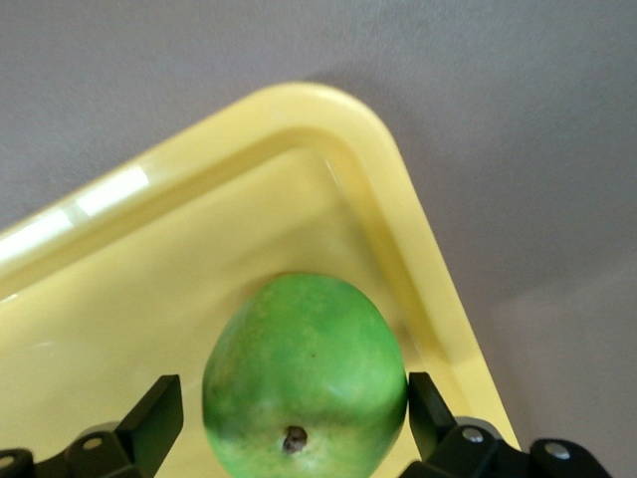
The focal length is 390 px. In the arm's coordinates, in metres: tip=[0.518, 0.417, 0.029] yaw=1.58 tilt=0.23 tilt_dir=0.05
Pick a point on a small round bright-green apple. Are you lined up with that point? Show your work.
Small round bright-green apple: pixel (306, 377)
Where the gripper would land: (295, 380)
Offset right in the image: about 0.005 m
Offset up in the image: about 0.027 m
Image right, in the arm's axes = (cos(yaw), sin(yaw)) = (cos(1.58), sin(1.58)) = (-0.009, 1.000)
Image up, in the arm's axes = (-sin(yaw), cos(yaw)) = (-1.000, -0.009)
Move = offset right * image right + offset up * image up = 0.005 * (-0.009, 1.000) + 0.027 * (-1.000, -0.009) = (-0.027, 0.005) m
Target = tip + move = (0.518, 0.417) + (-0.027, 0.005) = (0.491, 0.422) m
Length of the move = sqrt((-0.027)^2 + 0.005^2) = 0.027 m
Lined up (within 0.02 m)? 0.027 >= 0.02, so no
